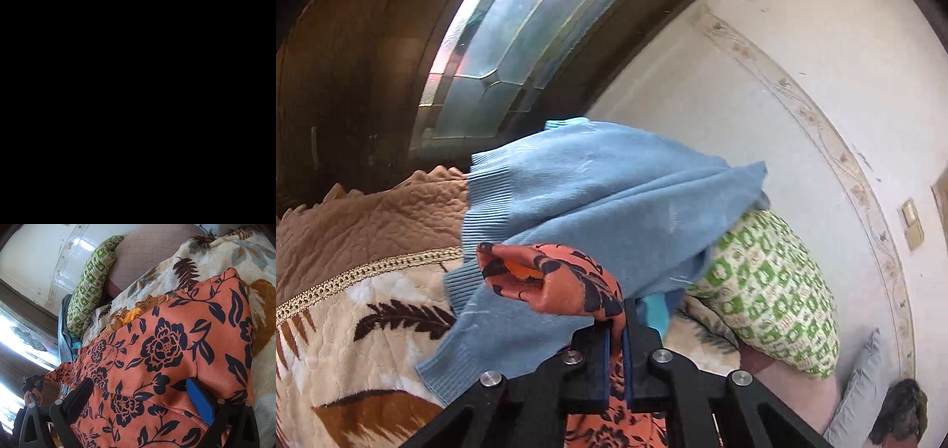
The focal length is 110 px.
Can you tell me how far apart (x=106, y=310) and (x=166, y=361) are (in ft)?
1.424

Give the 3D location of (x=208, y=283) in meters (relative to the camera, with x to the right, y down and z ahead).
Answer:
(0.098, -0.075, 0.121)

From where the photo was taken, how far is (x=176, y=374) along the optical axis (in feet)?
0.366

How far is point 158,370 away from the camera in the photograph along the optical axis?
0.131m

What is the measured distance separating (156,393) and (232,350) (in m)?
0.091

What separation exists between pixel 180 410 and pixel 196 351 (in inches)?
2.53

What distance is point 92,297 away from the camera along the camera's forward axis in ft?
1.576

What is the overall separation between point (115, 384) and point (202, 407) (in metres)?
0.138

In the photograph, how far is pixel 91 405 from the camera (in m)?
0.213

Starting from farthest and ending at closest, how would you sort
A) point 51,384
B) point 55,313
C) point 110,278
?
point 55,313 > point 51,384 > point 110,278

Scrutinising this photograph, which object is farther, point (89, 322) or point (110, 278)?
point (89, 322)

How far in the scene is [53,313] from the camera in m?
1.038

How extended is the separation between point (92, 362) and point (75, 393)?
0.723 ft

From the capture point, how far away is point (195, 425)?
6.9 centimetres

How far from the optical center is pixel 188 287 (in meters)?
0.169

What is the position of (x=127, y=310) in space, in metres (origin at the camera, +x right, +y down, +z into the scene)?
(-0.028, -0.072, 0.303)

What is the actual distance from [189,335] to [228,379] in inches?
2.49

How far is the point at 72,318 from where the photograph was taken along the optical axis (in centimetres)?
54.3

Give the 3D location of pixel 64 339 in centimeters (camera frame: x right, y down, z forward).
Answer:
(-43.9, 1.3, 56.3)

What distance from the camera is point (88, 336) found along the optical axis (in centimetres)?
52.7

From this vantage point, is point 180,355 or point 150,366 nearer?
point 180,355

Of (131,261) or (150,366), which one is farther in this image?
(131,261)

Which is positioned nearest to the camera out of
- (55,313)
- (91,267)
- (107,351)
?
(107,351)
